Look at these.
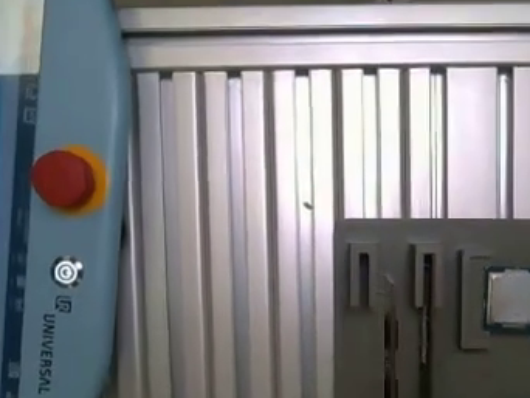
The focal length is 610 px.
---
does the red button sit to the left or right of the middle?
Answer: left
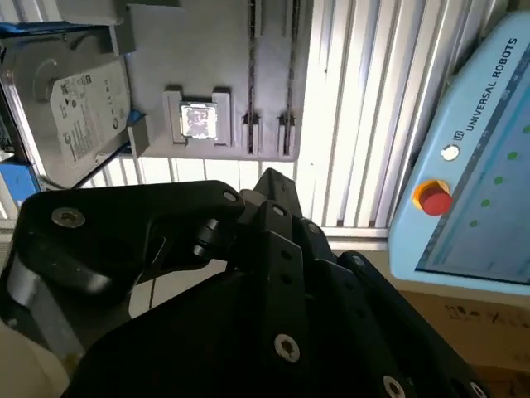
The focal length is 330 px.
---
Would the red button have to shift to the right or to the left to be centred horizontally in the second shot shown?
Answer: left
